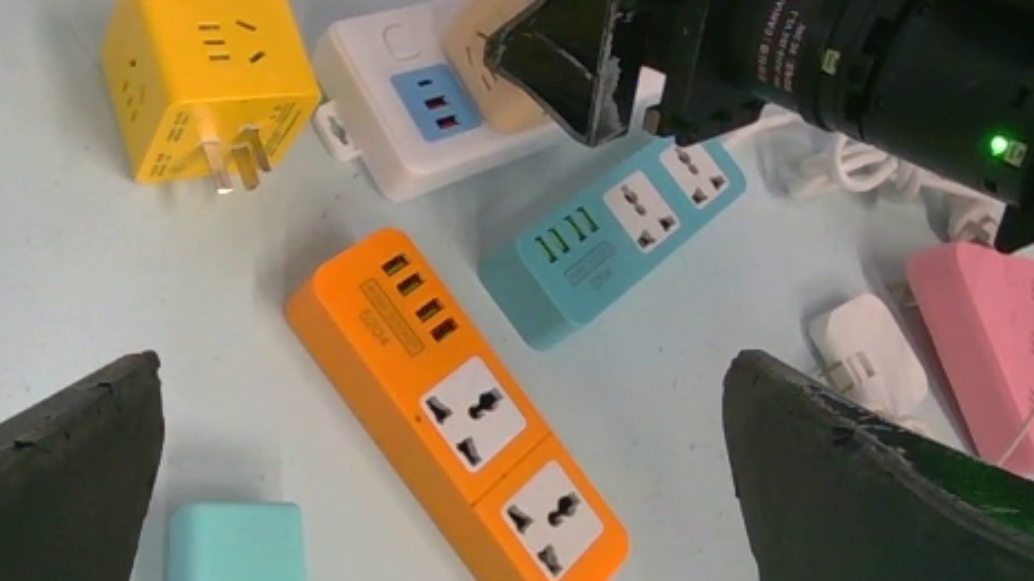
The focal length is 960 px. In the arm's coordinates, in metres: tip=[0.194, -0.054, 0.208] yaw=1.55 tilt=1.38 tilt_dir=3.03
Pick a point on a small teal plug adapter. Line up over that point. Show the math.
Small teal plug adapter: pixel (237, 542)
Spot straight below the gripper: (178, 569)
Gap right in the picture ≈ 0.017 m
Gap up in the picture ≈ 0.009 m
Picture right, in the arm's axes = (cos(yaw), sin(yaw)) = (cos(1.55), sin(1.55)) = (0.021, 1.000)
Picture up, in the arm's axes = (-sin(yaw), cos(yaw)) = (-1.000, 0.021)
Move = gap right × picture right + gap up × picture up = 0.017 × (0.021, 1.000) + 0.009 × (-1.000, 0.021) = (-0.009, 0.017) m
Target = tip + move = (0.194, -0.054) + (-0.009, 0.017) = (0.185, -0.037) m
Length of the move = √((-0.009)² + 0.017²) = 0.019 m
Already lined up (within 0.02 m)? 0.019 < 0.02, so yes
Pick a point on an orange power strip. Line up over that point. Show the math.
Orange power strip: pixel (473, 448)
Spot straight below the gripper: (178, 569)
Gap right in the picture ≈ 0.102 m
Gap up in the picture ≈ 0.051 m
Picture right, in the arm's axes = (cos(yaw), sin(yaw)) = (cos(1.55), sin(1.55)) = (0.021, 1.000)
Picture up, in the arm's axes = (-sin(yaw), cos(yaw)) = (-1.000, 0.021)
Move = gap right × picture right + gap up × picture up = 0.102 × (0.021, 1.000) + 0.051 × (-1.000, 0.021) = (-0.049, 0.103) m
Target = tip + move = (0.194, -0.054) + (-0.049, 0.103) = (0.145, 0.049) m
Length of the move = √((-0.049)² + 0.103²) = 0.114 m
Already lined up (within 0.02 m)? 0.114 ≥ 0.02, so no
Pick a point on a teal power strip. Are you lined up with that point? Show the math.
Teal power strip: pixel (578, 259)
Spot straight below the gripper: (178, 569)
Gap right in the picture ≈ 0.153 m
Gap up in the picture ≈ 0.142 m
Picture right, in the arm's axes = (cos(yaw), sin(yaw)) = (cos(1.55), sin(1.55)) = (0.021, 1.000)
Picture up, in the arm's axes = (-sin(yaw), cos(yaw)) = (-1.000, 0.021)
Move = gap right × picture right + gap up × picture up = 0.153 × (0.021, 1.000) + 0.142 × (-1.000, 0.021) = (-0.139, 0.156) m
Target = tip + move = (0.194, -0.054) + (-0.139, 0.156) = (0.055, 0.102) m
Length of the move = √((-0.139)² + 0.156²) = 0.209 m
Lined up (within 0.02 m)? 0.209 ≥ 0.02, so no
